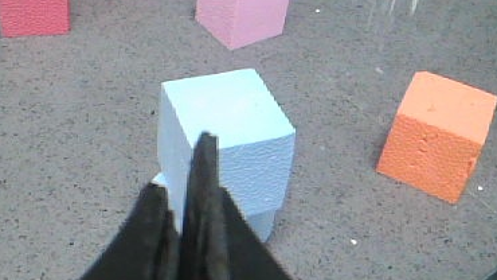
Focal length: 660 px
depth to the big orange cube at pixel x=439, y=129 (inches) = 18
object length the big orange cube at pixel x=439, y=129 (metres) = 0.08
